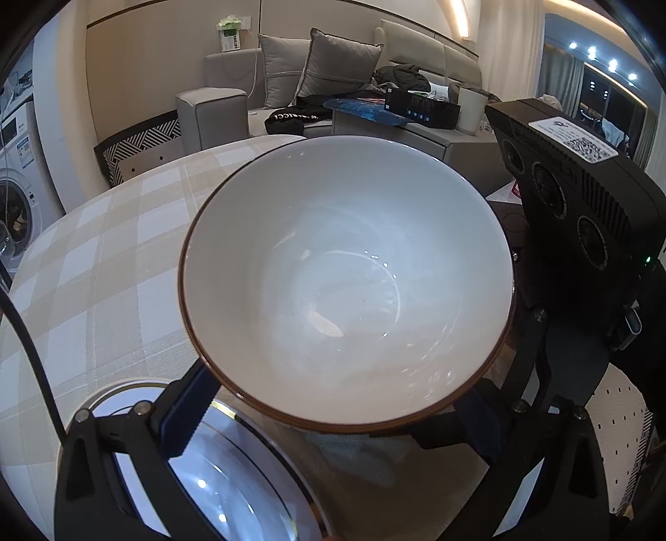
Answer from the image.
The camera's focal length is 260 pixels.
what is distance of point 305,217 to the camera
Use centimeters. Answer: 12.9 centimeters
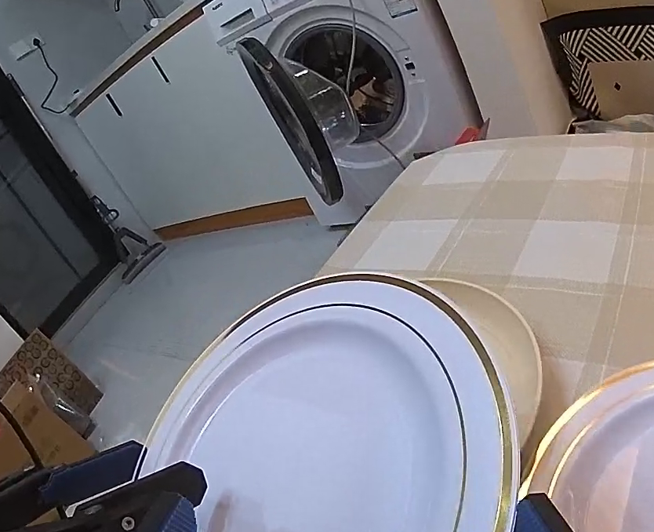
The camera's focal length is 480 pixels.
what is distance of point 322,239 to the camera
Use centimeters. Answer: 157.8 centimeters
